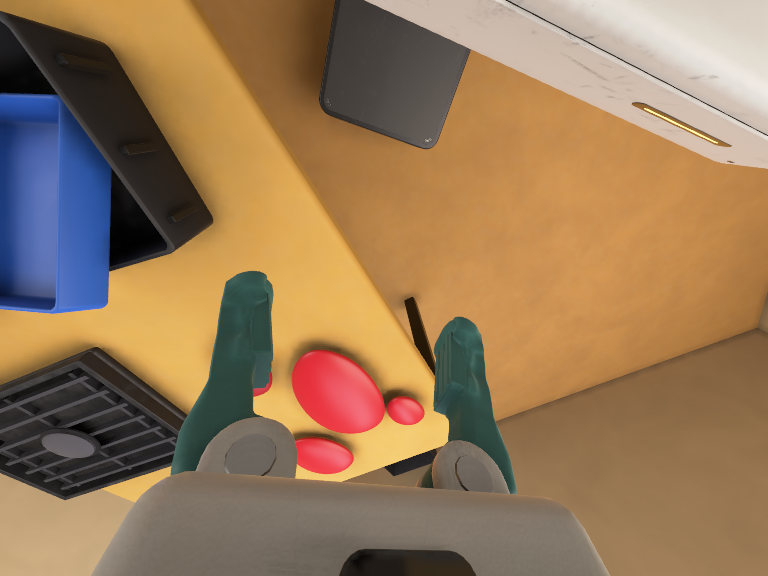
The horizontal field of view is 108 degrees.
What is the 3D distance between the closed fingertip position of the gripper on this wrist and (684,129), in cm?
18.8

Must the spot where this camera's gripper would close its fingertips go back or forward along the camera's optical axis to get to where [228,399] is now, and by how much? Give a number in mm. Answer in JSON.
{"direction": "back", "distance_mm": 57}

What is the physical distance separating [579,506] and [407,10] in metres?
2.383

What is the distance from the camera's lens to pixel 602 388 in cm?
206.1

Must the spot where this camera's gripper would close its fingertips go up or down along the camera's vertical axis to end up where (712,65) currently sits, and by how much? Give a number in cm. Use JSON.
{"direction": "up", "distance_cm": 8.6}

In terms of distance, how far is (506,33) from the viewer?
0.110m

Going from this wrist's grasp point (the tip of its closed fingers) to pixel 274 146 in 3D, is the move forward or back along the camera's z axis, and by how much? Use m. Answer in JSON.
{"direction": "forward", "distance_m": 0.325}

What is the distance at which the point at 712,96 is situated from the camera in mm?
105

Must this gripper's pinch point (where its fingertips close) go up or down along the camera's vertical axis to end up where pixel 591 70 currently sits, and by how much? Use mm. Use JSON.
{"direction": "up", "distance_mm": 102}

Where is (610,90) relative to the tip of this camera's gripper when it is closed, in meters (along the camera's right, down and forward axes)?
(0.114, -0.102, 0.005)

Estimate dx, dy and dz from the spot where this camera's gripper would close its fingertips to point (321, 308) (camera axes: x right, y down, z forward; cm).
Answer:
(-12.8, 3.3, 49.3)

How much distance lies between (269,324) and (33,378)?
89.0 centimetres

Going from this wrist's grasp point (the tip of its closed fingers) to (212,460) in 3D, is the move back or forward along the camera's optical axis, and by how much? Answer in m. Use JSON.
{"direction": "back", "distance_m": 0.069}

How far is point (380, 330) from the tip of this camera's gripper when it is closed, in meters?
0.545

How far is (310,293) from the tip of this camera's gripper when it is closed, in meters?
0.494

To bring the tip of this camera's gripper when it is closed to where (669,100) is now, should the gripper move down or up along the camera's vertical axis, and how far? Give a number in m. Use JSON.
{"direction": "up", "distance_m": 0.090}

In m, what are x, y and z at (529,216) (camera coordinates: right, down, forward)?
(0.713, -0.351, 1.365)

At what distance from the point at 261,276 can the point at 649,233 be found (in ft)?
6.570

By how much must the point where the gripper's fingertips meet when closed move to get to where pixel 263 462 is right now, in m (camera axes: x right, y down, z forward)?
(-0.014, 0.022, -0.067)

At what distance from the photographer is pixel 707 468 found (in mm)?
1531
